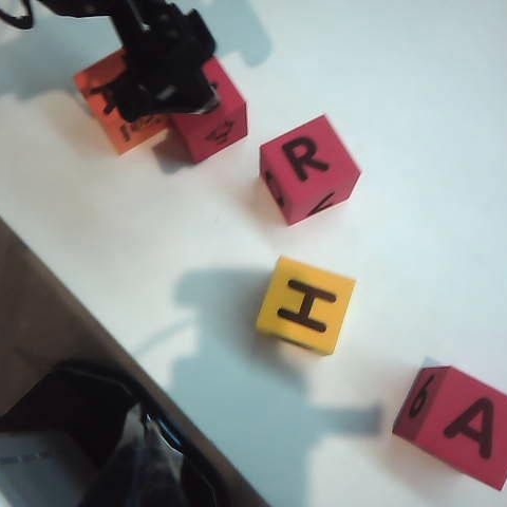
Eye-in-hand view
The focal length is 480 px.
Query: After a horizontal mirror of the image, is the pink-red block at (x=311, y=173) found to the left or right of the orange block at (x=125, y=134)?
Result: left
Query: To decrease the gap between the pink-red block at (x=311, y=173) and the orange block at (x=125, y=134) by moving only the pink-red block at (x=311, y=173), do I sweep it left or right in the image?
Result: left
